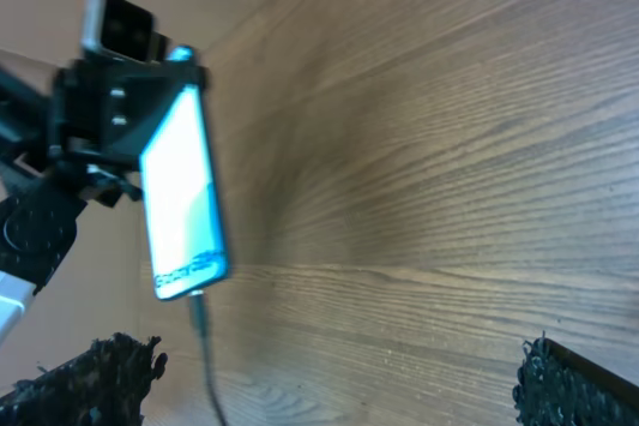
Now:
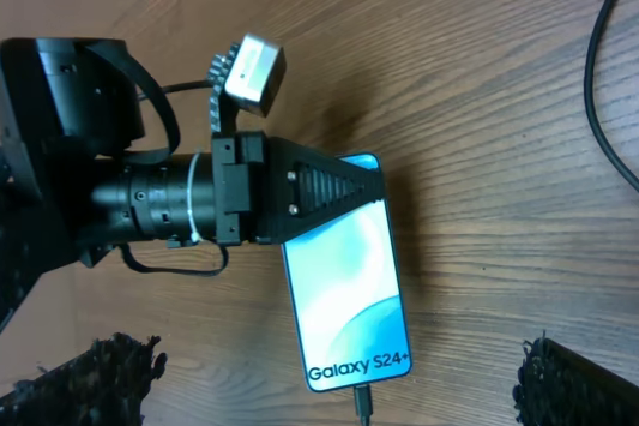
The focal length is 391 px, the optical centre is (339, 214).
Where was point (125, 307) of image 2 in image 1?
[184, 316]
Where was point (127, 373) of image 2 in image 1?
on the gripper
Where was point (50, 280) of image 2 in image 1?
[119, 282]
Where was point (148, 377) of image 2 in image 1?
on the gripper
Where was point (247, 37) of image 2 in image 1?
moved
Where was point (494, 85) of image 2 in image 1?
[580, 136]
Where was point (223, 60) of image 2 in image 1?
moved
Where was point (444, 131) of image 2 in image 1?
[523, 177]
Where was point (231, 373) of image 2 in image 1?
[283, 394]
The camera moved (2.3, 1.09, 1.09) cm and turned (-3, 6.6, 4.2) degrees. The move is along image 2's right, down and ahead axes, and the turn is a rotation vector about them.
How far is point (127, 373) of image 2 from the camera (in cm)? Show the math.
Same point in image 1: it moves with the camera, so can't triangulate
Depth by eye ≈ 8.5 cm
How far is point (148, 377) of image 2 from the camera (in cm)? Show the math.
Same point in image 1: it moves with the camera, so can't triangulate
Depth by eye ≈ 9.7 cm
